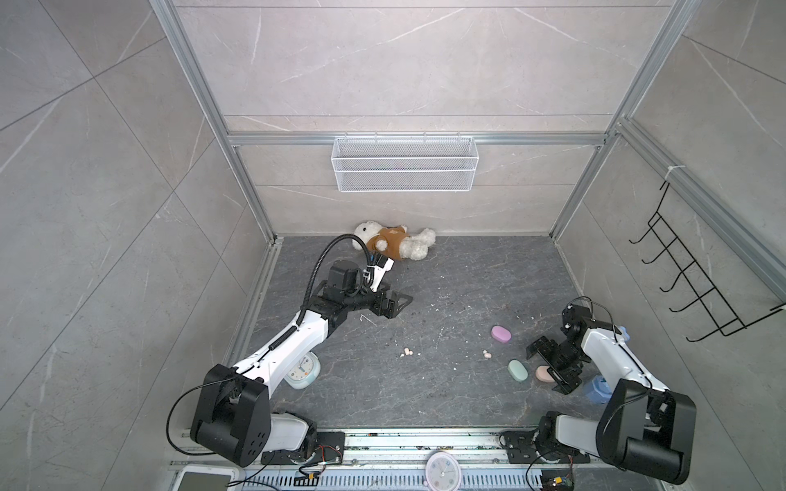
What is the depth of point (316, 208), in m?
1.154
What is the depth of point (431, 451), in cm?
76.5
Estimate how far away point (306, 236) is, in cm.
123.4
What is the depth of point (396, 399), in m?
0.831
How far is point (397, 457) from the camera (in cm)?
74.1
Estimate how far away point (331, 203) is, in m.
1.147
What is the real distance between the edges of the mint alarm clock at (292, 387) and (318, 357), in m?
0.102
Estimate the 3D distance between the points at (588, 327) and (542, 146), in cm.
63.5
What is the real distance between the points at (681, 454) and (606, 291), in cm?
66.5
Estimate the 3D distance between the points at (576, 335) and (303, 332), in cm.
56.7
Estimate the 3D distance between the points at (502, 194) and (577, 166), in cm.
25.8
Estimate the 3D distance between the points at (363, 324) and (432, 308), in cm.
23.9
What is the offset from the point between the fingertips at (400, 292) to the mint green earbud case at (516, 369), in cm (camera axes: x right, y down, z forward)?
33.6, 22.7, 4.7
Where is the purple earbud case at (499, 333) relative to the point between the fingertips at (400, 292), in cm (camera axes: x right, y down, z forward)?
31.2, 14.0, 12.0
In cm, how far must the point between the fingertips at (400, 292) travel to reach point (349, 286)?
18.9
